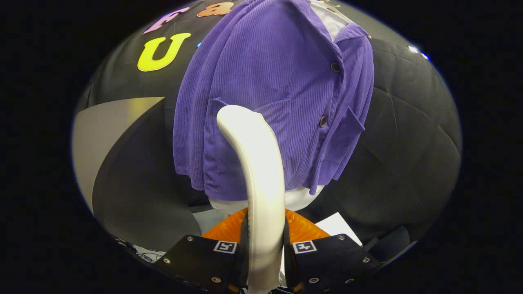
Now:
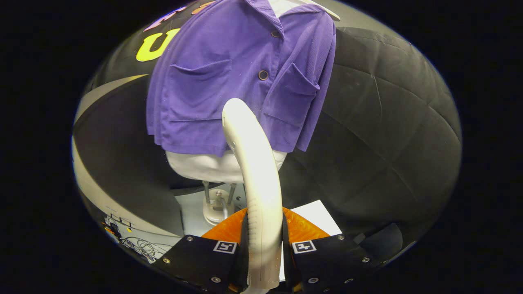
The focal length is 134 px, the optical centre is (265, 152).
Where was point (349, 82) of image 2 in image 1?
hidden
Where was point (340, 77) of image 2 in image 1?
hidden
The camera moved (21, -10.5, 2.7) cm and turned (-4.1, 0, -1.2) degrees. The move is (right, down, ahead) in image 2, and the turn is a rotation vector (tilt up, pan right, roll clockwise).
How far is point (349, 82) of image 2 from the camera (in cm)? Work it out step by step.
In image 1: hidden, so can't triangulate
Depth by eye ≈ 43.9 cm
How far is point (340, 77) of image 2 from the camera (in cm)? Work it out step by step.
In image 1: hidden, so can't triangulate
Depth by eye ≈ 46.6 cm
